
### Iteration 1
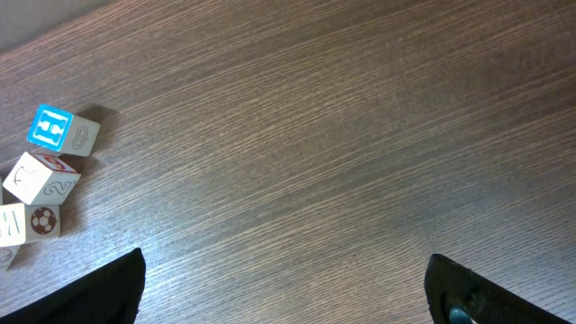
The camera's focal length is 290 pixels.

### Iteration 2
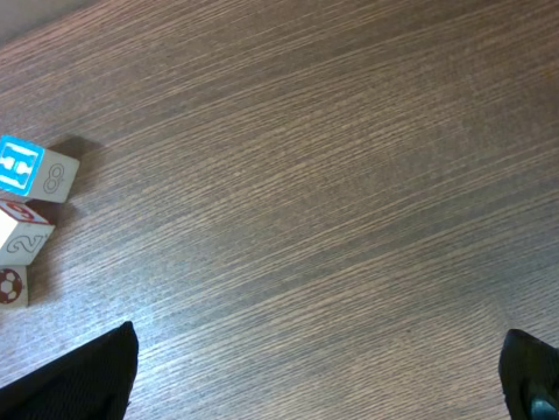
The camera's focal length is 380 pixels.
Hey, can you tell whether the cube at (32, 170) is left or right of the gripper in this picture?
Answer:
left
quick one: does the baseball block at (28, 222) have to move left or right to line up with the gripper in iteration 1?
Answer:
right
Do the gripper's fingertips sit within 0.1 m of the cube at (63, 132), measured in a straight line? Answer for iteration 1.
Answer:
nope
